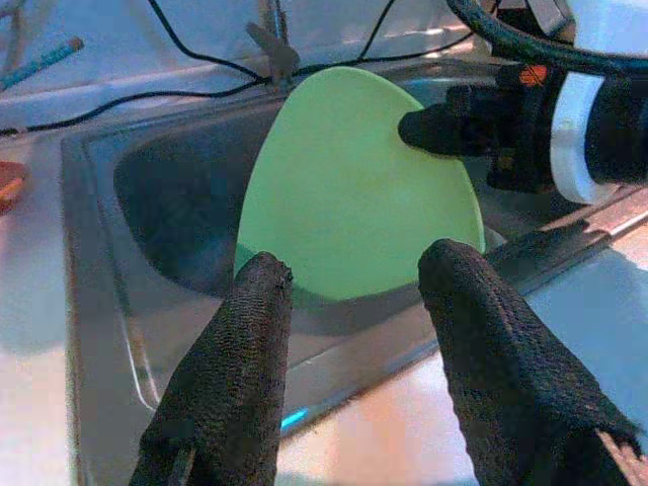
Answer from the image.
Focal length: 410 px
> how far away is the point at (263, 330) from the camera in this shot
7.2 centimeters.
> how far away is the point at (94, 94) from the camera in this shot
45.0 centimeters.
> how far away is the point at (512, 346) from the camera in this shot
6.4 centimeters.
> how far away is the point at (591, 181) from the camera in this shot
17.5 centimeters.
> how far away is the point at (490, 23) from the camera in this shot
11.8 centimeters.
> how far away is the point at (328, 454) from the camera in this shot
12.1 centimeters.
